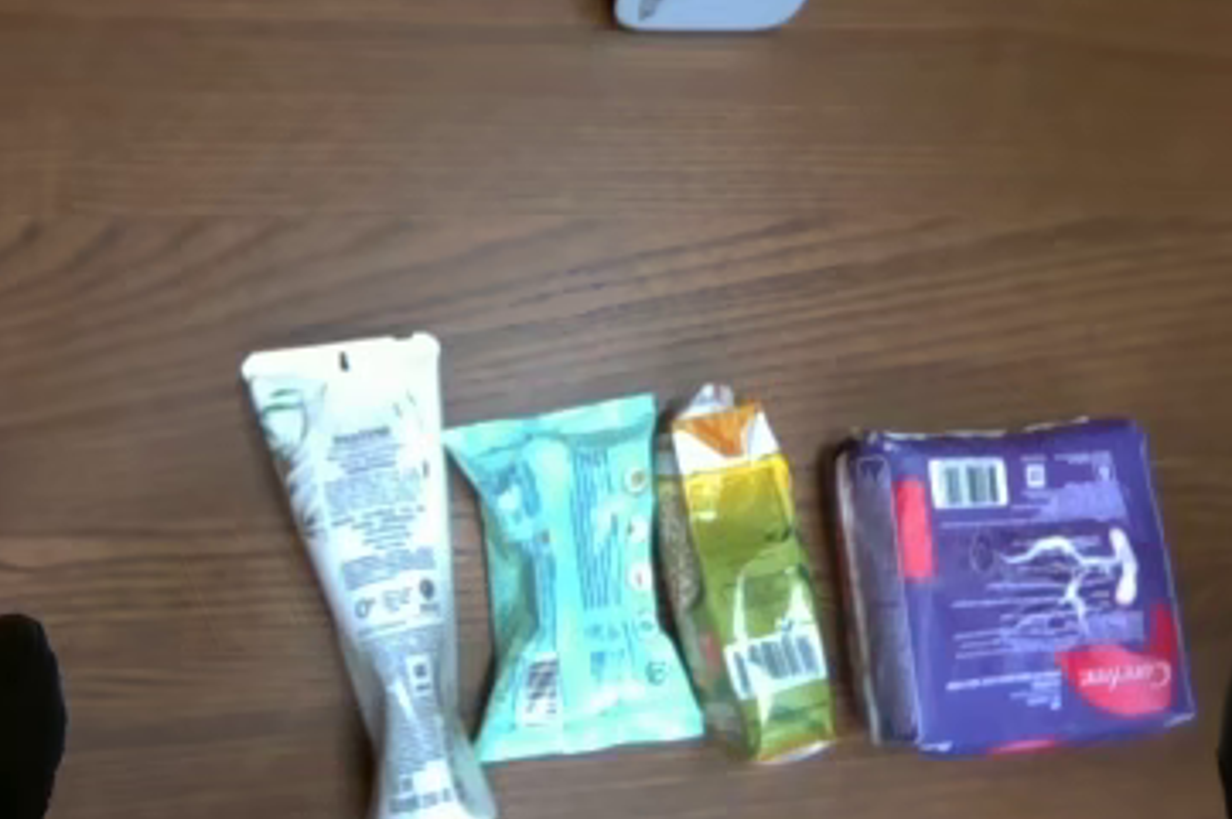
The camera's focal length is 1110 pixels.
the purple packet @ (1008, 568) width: 13.3 cm
